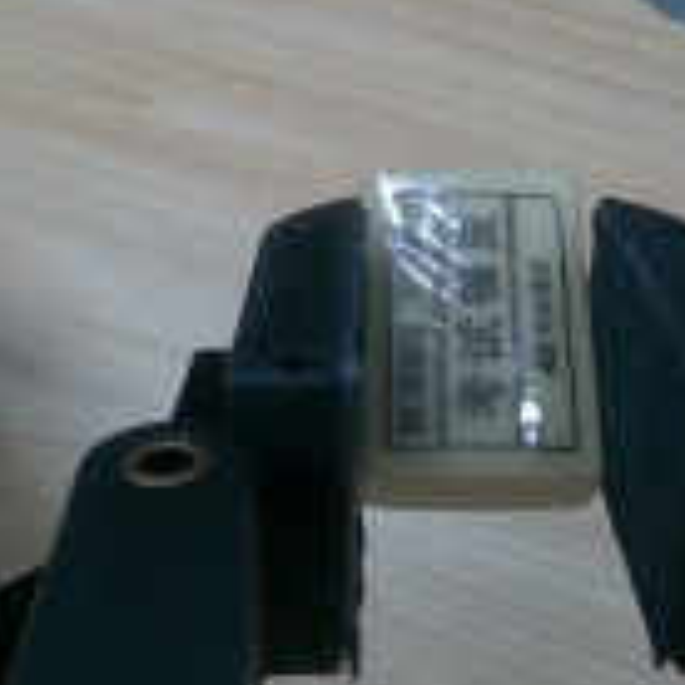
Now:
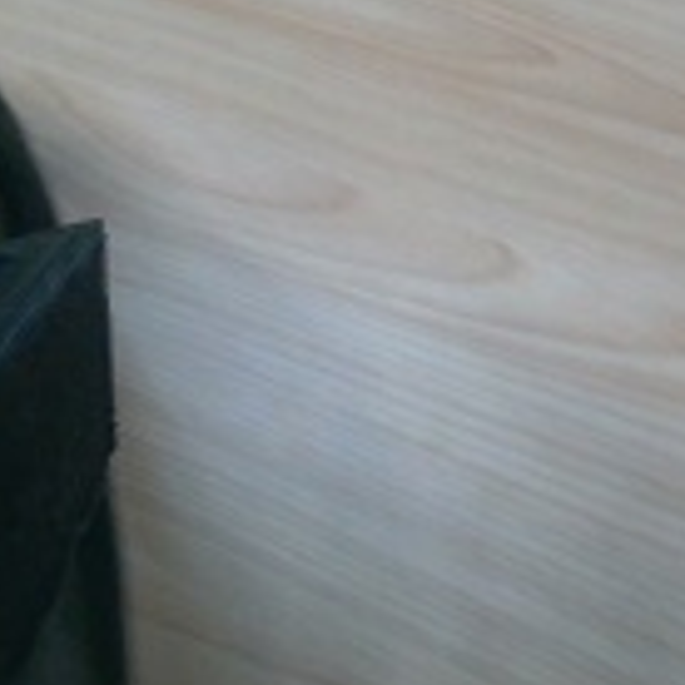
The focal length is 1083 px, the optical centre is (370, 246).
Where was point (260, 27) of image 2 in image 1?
[181, 164]
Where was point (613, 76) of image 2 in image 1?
hidden
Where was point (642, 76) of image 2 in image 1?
hidden
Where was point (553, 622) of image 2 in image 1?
out of view
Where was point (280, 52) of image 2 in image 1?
[200, 190]
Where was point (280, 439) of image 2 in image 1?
hidden
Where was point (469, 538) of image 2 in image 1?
out of view
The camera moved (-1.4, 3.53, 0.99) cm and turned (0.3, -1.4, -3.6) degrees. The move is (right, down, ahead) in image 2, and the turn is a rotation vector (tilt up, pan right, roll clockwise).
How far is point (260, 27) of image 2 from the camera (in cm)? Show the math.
Match in image 1: (181, 164)
Lens distortion: small
Without the rotation = (181, 164) rotated by (-0.3, 1.4, 3.6) degrees = (214, 159)
Disparity in y = 159 - 27 = 132 px
Pixels from centre = 159 - 246 = -87 px
Depth = (focal length * move down - pixels from centre * move ahead) / disparity = (1083 * 3.53 - (-87) * 0.99) / 132 = (3822.99 - (-86.13)) / 132 = 3909.12 / 132 = 29.6 cm
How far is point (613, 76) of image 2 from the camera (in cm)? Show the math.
Match in image 1: hidden, so can't triangulate
Depth by eye ≈ 27.1 cm
